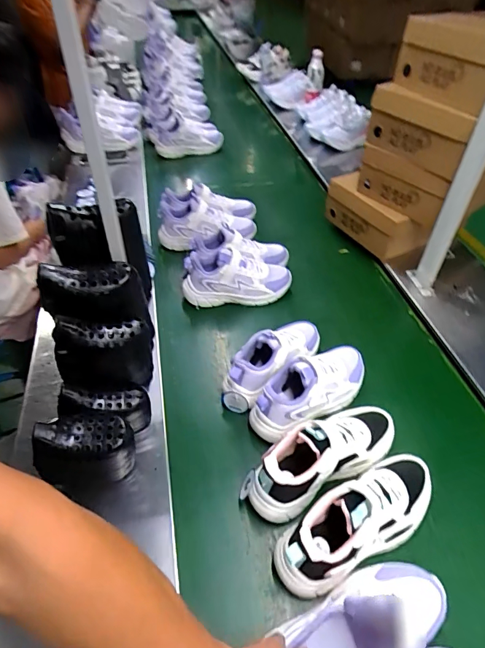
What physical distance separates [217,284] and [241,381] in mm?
268

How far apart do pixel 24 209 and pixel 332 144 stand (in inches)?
48.05

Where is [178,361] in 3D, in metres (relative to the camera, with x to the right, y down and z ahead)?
(-0.125, 0.074, 0.801)

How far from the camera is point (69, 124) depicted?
138.1 cm

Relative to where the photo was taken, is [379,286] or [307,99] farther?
[307,99]

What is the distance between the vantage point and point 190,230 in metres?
1.034

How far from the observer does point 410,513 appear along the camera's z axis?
55.9 centimetres

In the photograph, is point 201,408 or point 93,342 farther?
point 201,408

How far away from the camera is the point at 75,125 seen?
1360mm

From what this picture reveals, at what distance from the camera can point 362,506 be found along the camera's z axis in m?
0.504

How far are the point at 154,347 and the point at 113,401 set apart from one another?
19.8 cm

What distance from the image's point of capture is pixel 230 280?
2.869 feet

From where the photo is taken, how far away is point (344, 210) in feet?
3.526

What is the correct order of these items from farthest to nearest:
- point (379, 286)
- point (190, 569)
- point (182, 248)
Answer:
point (182, 248), point (379, 286), point (190, 569)

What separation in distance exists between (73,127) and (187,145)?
1.261ft

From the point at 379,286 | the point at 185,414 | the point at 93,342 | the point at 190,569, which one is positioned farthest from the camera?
the point at 379,286

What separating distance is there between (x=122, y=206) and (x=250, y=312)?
0.355 m

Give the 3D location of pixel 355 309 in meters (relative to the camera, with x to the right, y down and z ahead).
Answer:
(0.259, -0.033, 0.933)

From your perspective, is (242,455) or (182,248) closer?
(242,455)

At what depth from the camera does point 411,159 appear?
0.869 meters

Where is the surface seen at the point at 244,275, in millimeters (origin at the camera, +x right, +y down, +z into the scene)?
(3, -106, 883)

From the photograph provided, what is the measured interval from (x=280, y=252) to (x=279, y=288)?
122mm

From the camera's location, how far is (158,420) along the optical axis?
0.692 meters
